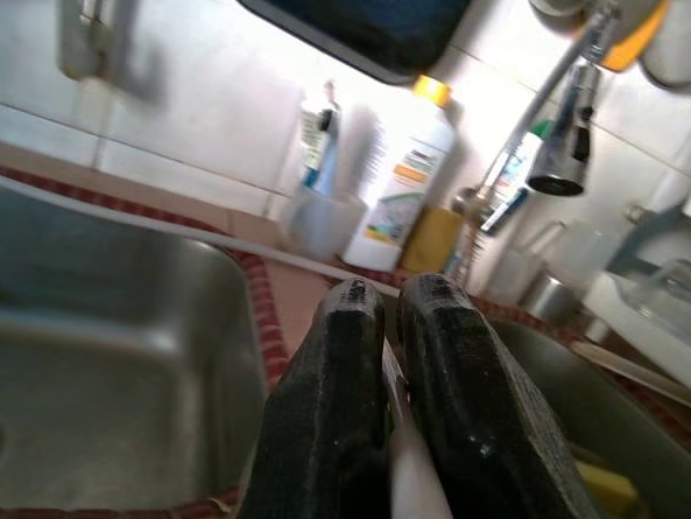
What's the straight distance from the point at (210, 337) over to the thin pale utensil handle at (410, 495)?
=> That's roughly 17.6 inches.
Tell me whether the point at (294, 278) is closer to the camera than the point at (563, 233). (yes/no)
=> Yes
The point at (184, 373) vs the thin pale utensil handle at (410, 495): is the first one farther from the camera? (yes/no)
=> Yes
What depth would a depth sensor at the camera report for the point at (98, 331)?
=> 19.5 inches from the camera.
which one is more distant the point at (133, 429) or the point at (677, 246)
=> The point at (677, 246) is the more distant one.
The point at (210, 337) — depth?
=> Approximately 18.7 inches.
